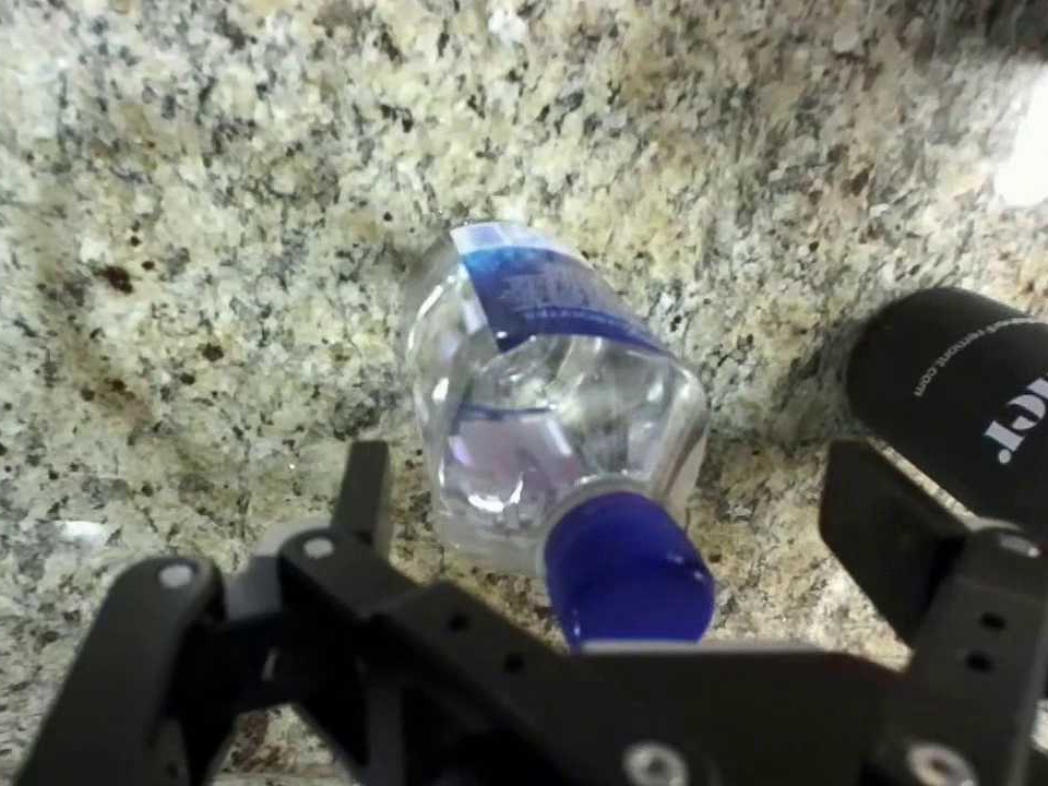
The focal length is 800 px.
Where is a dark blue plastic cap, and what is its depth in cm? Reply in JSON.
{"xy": [629, 580], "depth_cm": 14.2}
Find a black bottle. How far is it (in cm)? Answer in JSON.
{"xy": [1008, 405], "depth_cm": 26.4}
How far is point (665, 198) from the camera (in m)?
0.300
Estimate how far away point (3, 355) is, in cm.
29.1
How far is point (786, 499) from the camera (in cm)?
37.1
